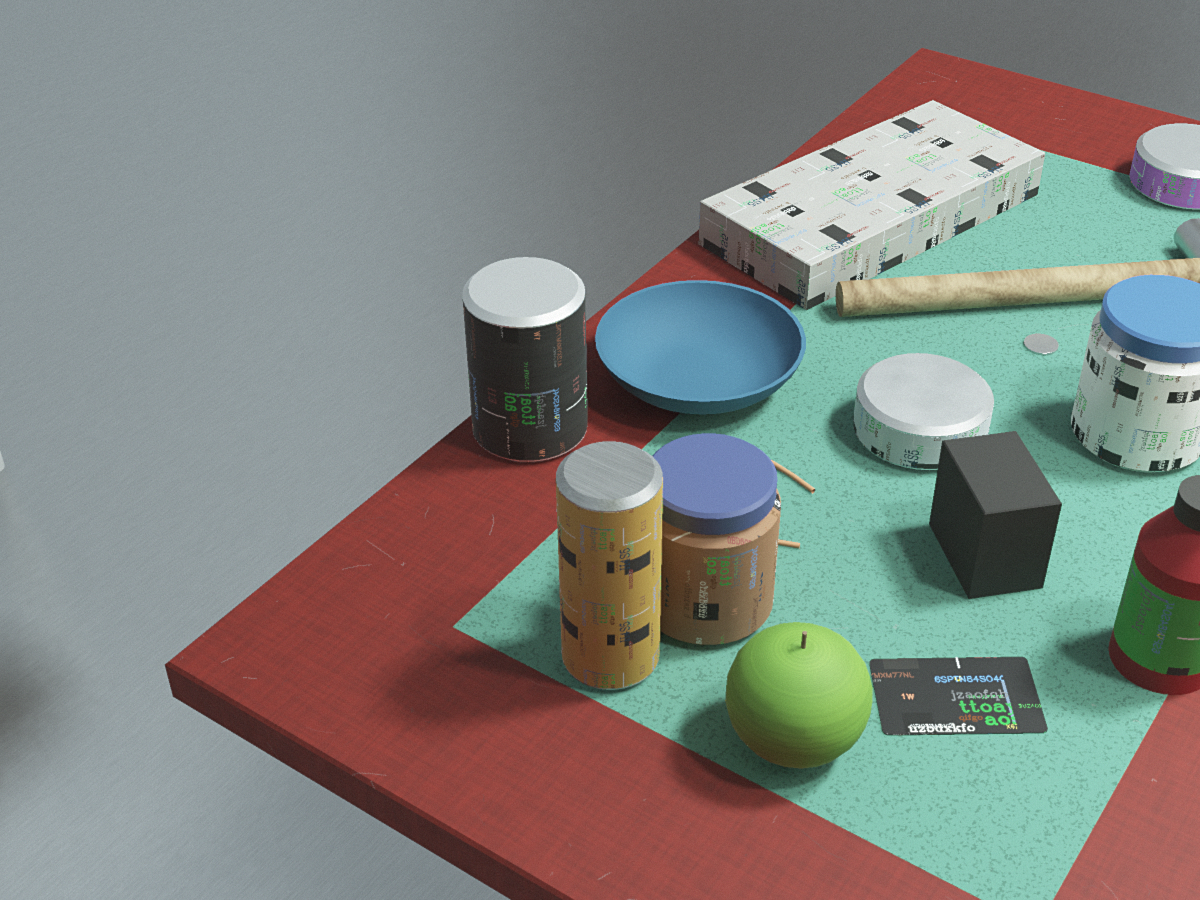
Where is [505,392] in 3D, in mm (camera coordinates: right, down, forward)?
(-57, -35, 970)

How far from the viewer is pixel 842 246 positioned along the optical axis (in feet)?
3.707

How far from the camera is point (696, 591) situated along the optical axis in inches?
33.47

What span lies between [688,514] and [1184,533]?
0.248 m

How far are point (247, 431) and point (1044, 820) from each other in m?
1.562

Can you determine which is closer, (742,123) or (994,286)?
(994,286)

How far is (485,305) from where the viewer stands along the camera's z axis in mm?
948

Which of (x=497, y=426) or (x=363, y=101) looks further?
(x=363, y=101)

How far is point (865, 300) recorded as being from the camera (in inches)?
43.78

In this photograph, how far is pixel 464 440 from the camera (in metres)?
1.025

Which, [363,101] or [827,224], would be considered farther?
[363,101]

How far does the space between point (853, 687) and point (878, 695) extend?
0.075 metres

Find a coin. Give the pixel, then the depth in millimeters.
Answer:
[1041,344], 1097 millimeters

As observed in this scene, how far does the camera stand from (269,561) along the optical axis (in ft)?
6.460

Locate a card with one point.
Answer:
(956, 696)

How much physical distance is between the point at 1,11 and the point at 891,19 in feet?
5.888

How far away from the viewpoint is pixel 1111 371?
0.960 m

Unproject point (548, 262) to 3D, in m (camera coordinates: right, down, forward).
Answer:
(-0.032, -0.115, 0.984)

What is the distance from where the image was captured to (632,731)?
32.86 inches
